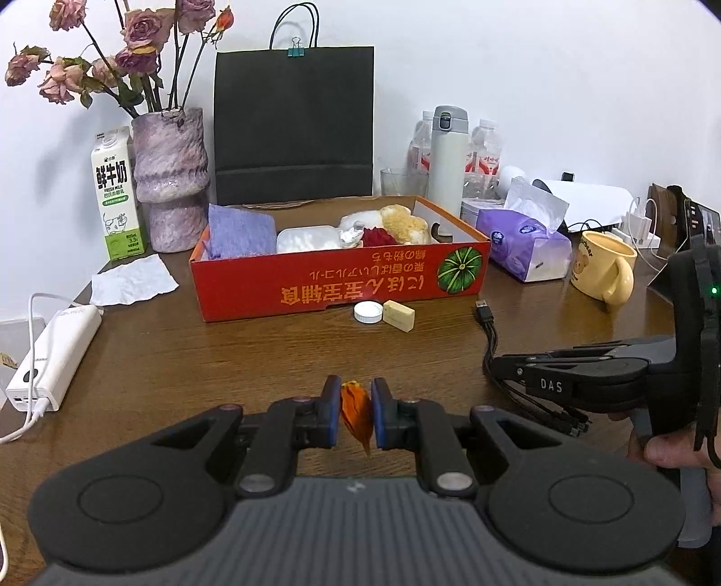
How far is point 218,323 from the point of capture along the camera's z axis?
0.329m

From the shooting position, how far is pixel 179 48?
1.072 feet

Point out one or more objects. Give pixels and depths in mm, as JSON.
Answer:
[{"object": "wooden table", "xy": [225, 360], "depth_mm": 280}, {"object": "small orange petal-like scrap", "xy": [355, 416], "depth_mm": 127}, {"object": "white cap", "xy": [367, 311], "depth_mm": 338}, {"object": "beige eraser", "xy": [399, 315], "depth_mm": 324}, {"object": "white flask", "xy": [445, 157], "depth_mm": 514}, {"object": "milk carton", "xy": [117, 198], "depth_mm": 446}]

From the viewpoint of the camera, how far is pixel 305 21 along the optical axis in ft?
1.471

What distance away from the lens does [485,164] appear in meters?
0.610

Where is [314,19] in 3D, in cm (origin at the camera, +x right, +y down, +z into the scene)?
(-7.6, -51.2, 44.9)

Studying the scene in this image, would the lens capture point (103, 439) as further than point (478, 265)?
No

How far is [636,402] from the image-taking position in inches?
5.49

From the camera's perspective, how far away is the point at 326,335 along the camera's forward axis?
1.047ft

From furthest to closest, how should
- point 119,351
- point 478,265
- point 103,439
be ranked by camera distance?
point 478,265 > point 119,351 > point 103,439

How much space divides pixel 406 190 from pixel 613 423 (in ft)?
1.745

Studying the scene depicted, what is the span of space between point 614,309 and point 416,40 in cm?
58.5

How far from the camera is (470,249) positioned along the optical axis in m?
0.356

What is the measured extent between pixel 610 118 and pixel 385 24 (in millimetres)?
688

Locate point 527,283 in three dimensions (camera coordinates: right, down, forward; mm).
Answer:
(236, -24, 425)

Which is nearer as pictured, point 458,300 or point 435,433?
point 435,433

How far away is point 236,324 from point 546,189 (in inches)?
27.43

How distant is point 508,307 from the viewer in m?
0.370
